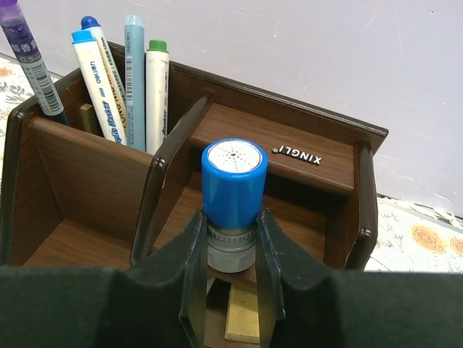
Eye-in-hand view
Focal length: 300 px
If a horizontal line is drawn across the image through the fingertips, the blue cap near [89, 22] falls above it.
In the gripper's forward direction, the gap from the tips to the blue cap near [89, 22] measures 100 mm.
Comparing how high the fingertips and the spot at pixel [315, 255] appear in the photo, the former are higher.
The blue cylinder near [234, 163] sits 40 mm from the gripper's fingertips.
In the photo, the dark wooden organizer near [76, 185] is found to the left of the gripper.
